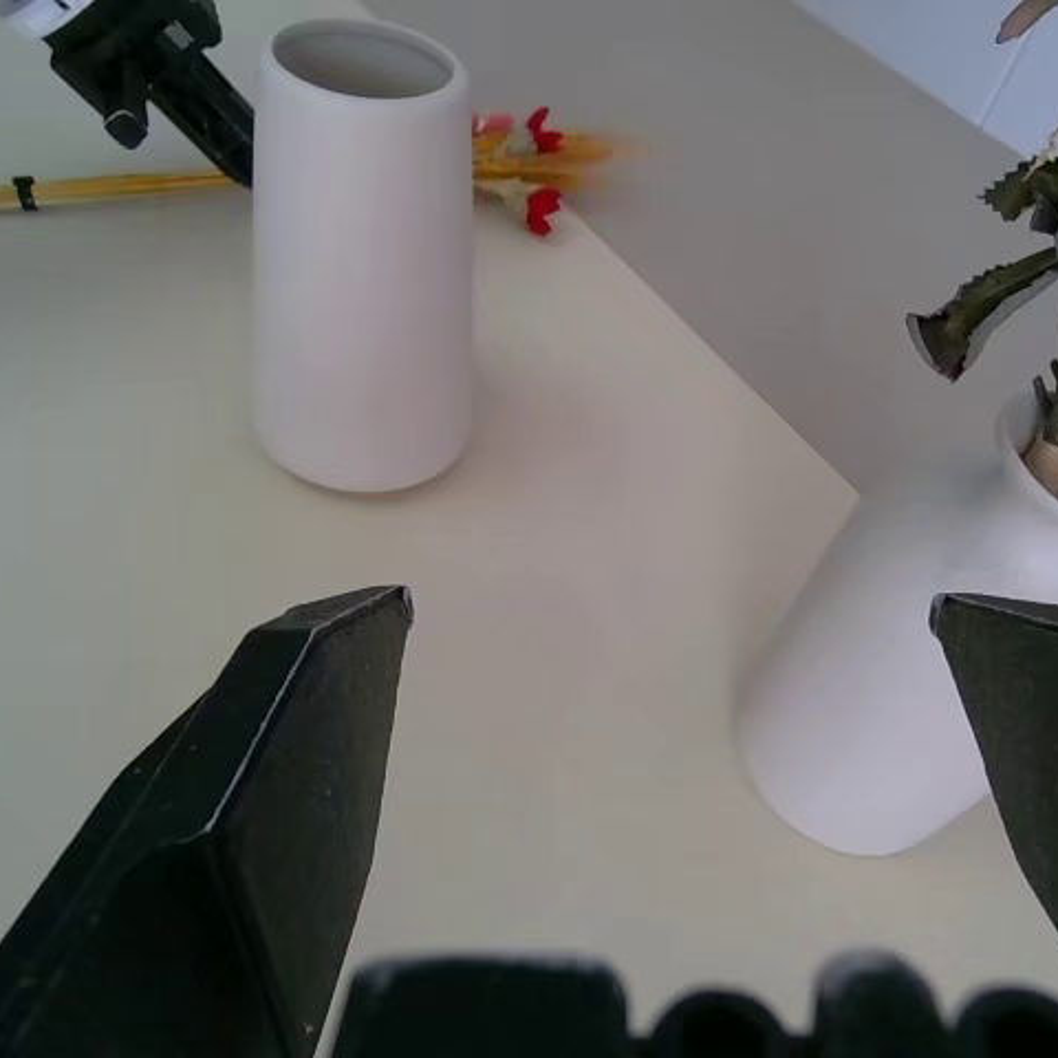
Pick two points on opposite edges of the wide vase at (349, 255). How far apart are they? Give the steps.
Real size ≈ 6.7 cm
Edges: (254, 255), (472, 255)
Size in pixels = 472 - 254 = 218 px
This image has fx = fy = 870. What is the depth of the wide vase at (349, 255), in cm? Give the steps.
Depth = focal length × real size / size in pixels = 870 × 6.7 / 218 = 26.7 cm
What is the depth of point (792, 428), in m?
0.406
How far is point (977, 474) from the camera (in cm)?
20.3
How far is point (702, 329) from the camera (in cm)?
44.1
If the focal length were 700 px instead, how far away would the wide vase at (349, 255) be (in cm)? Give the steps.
Depth = focal length × real size / size in pixels = 700 × 6.7 / 218 = 21.5 cm
